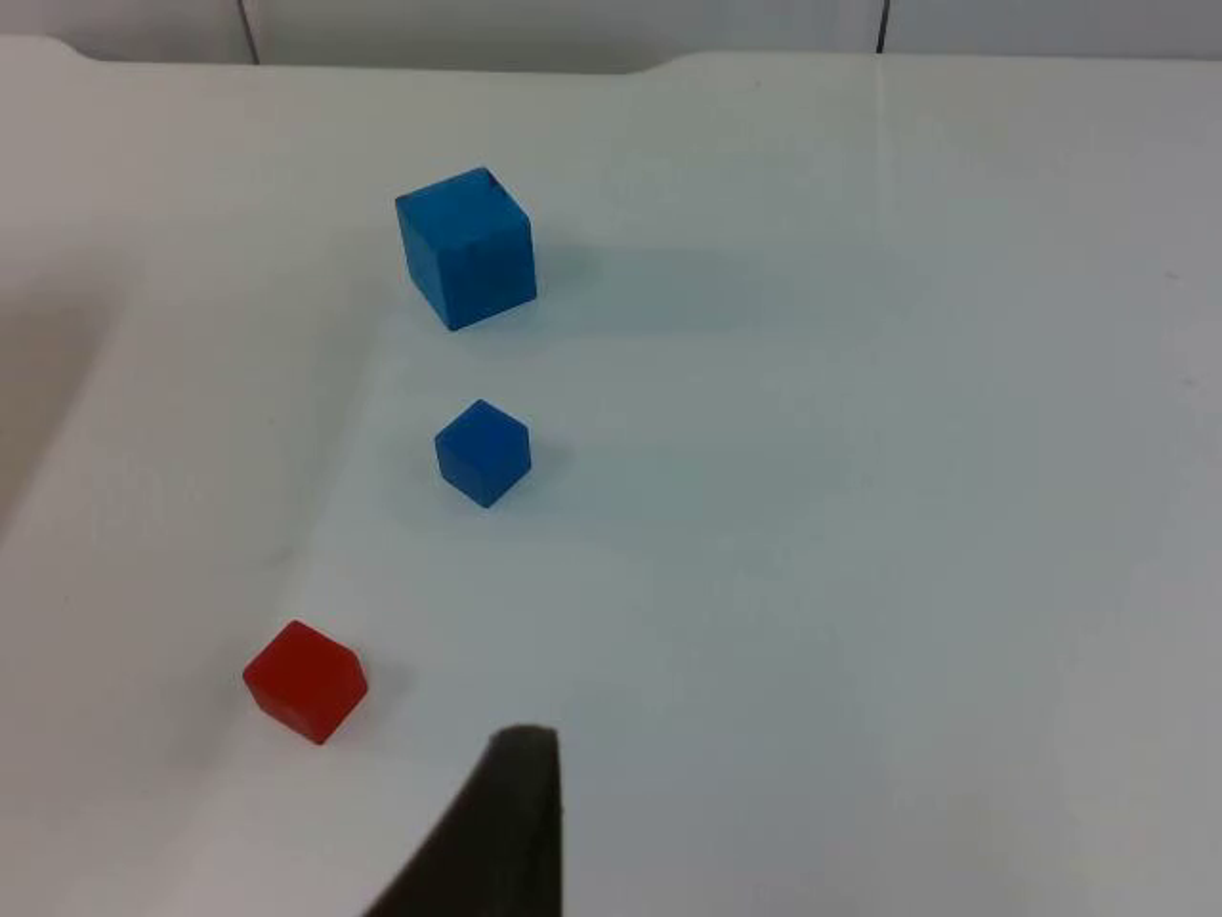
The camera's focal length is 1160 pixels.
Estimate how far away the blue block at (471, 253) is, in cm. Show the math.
Actual size ~ 6.7 cm
Edges: (443, 180), (495, 313)
Size in the image = sqrt((495 - 443)**2 + (313 - 180)**2) = 143 px
Depth = focal length * actual size / size in the image = 1160 * 6.7 / 143 = 54.3 cm
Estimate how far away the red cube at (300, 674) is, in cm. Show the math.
Actual size ~ 3.7 cm
Edges: (268, 647), (346, 713)
Size in the image = sqrt((346 - 268)**2 + (713 - 647)**2) = 102 px
Depth = focal length * actual size / size in the image = 1160 * 3.7 / 102 = 42.1 cm
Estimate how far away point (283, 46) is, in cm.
75.4
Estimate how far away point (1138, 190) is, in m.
0.627
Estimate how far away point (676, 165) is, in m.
0.653
